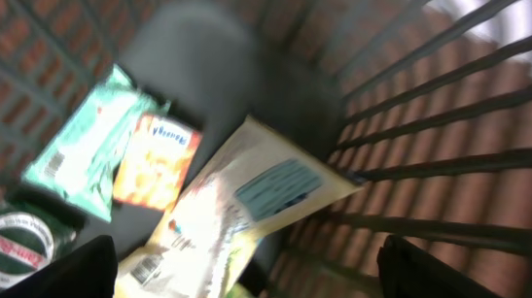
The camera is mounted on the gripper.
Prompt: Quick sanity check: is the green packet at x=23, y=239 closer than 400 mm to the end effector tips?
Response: yes

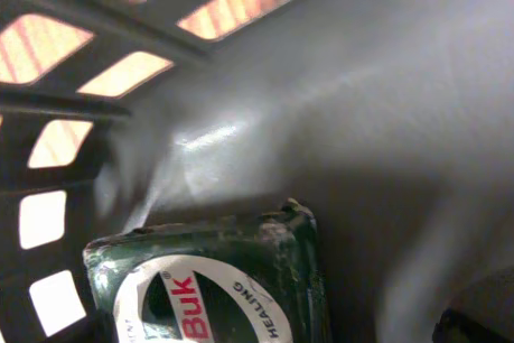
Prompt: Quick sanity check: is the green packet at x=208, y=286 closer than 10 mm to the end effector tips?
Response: no

